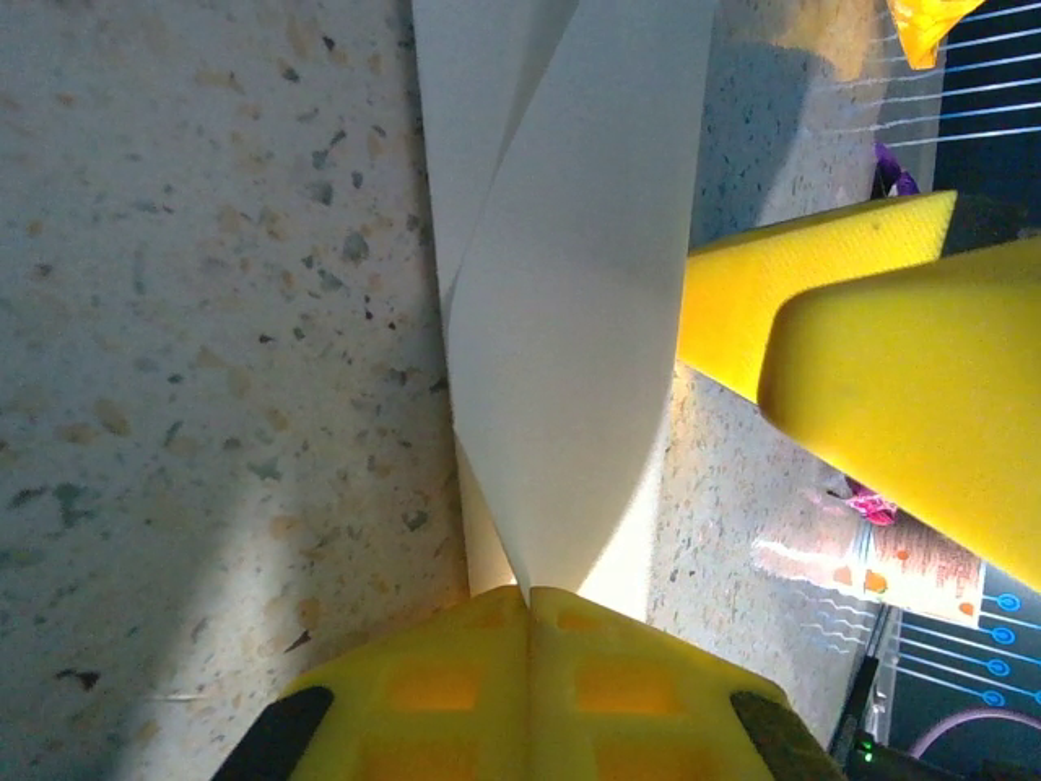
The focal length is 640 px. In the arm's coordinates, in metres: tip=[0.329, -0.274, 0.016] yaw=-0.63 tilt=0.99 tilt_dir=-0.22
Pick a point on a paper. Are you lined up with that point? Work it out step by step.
Paper: at (561, 106)
Where the gripper would land if it went straight down: (489, 608)
Gap right in the image ≈ 0.008 m
Gap up in the image ≈ 0.074 m
Image right, in the arm's axes = (cos(yaw), sin(yaw)) = (cos(-0.63), sin(-0.63)) = (0.808, -0.589)
Image up, in the arm's axes = (-sin(yaw), cos(yaw)) = (0.589, 0.808)
Move = gap right × image right + gap up × image up = 0.008 × (0.808, -0.589) + 0.074 × (0.589, 0.808) = (0.050, 0.055) m
Goal = tip + move = (0.329, -0.274) + (0.050, 0.055) = (0.379, -0.219) m
Distance to move = √(0.050² + 0.055²) = 0.074 m
Lined up (within 0.02 m)? 0.074 ≥ 0.02, so no
